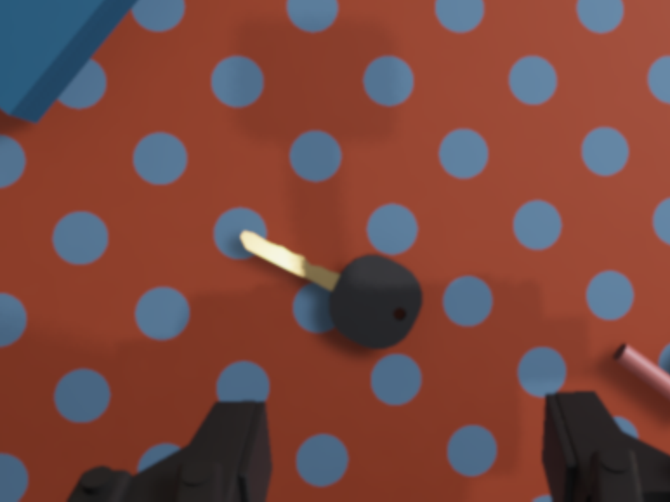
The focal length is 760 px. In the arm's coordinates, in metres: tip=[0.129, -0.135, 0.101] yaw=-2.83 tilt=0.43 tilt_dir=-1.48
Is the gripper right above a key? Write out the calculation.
Key: pixel (358, 294)
Going straight down, the gripper lands at: (374, 344)
Gap right in the picture: about -0.004 m
Gap up in the picture: about 0.016 m
Picture right, in the arm's axes = (cos(yaw), sin(yaw)) = (cos(-2.83), sin(-2.83)) = (-0.952, -0.307)
Picture up, in the arm's axes = (-sin(yaw), cos(yaw)) = (0.307, -0.952)
Move = gap right * picture right + gap up * picture up = -0.004 * (-0.952, -0.307) + 0.016 * (0.307, -0.952) = (0.009, -0.014) m
Goal = tip + move = (0.129, -0.135) + (0.009, -0.014) = (0.138, -0.149) m
Distance to move = sqrt(0.009^2 + (-0.014)^2) = 0.017 m
Lined up (within 0.02 m)? 0.017 < 0.02, so yes
